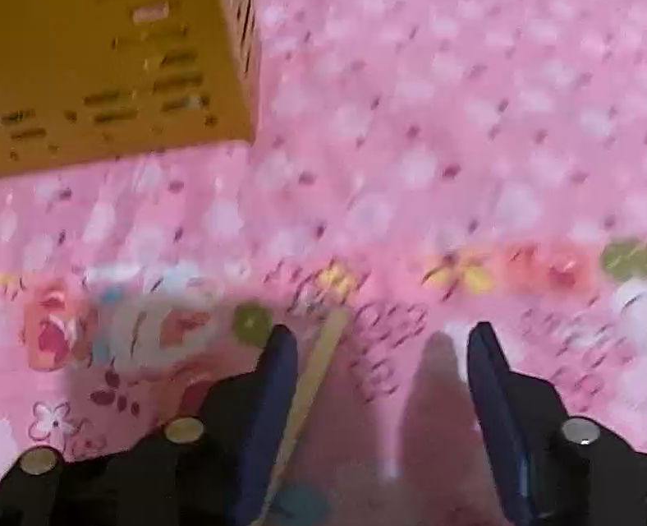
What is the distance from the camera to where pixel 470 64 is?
205mm

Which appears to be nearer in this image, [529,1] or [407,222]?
[407,222]

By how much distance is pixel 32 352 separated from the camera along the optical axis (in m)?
0.157

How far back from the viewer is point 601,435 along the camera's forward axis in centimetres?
7.3

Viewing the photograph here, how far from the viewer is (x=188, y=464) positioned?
0.255ft

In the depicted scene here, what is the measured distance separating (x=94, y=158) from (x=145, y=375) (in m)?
0.101

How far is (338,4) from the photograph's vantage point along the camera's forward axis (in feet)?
0.785

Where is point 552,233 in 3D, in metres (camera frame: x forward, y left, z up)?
(0.159, -0.078, 0.009)

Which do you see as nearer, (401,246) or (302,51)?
(401,246)

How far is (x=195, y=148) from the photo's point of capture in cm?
19.7

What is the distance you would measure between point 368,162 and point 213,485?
135 millimetres

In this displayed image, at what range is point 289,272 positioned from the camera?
164mm

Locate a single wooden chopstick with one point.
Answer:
[315,369]

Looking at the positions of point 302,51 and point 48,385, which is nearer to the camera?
point 48,385

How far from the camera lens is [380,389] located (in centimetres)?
14.2

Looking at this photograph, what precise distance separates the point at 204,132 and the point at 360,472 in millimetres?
137

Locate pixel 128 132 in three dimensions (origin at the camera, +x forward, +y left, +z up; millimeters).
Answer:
(189, 80, 50)

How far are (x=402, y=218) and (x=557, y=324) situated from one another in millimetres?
62
